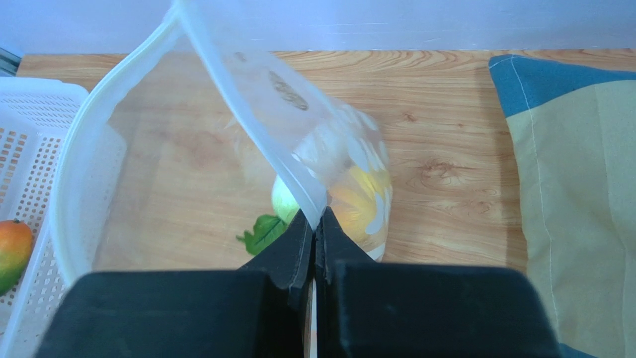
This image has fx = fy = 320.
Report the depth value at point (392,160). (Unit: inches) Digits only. 14.5
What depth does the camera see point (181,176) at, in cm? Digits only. 44.6
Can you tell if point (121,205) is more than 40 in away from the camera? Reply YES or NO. NO
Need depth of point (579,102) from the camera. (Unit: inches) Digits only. 9.7
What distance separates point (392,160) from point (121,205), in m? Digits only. 0.376
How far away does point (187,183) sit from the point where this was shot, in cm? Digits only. 44.1
